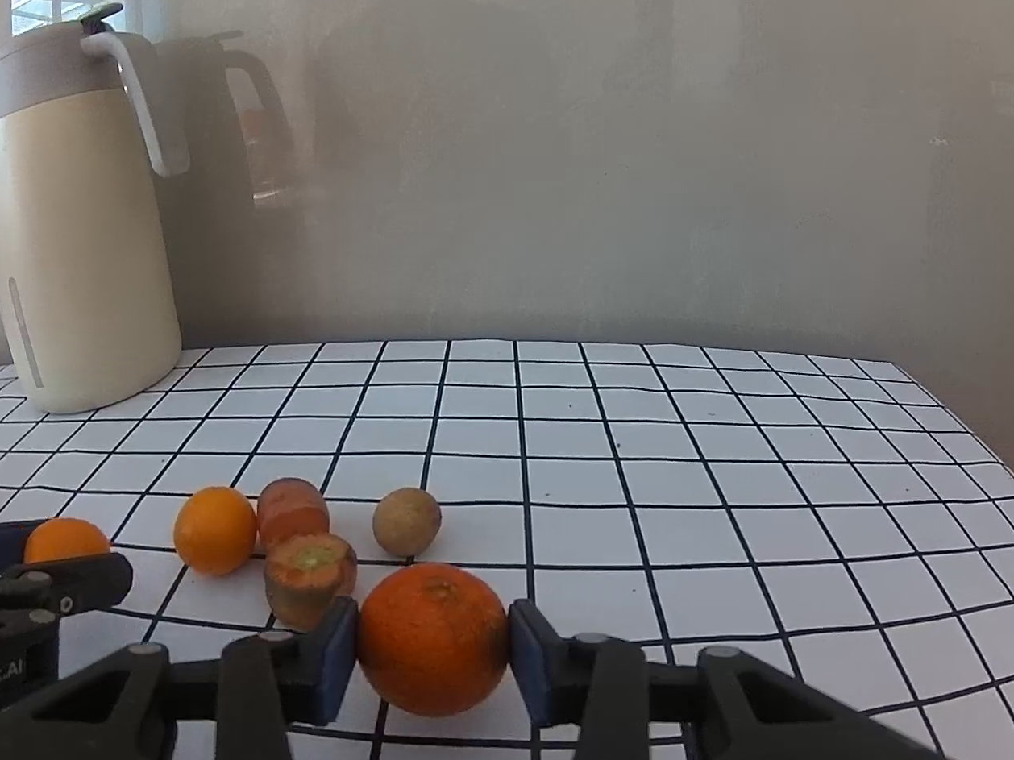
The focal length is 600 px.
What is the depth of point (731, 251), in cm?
39.9
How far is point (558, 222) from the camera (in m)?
0.407
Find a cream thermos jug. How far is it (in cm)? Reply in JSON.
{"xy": [84, 105], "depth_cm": 28.2}
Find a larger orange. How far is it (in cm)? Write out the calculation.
Location: (433, 626)
Endpoints: (432, 562), (432, 716)
Size in pixels = 716 − 562 = 154 px
True size ≈ 3.5 cm
Distance = focal length × true size ÷ size in pixels = 600 × 3.5 ÷ 154 = 13.6 cm
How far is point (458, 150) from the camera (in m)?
0.387
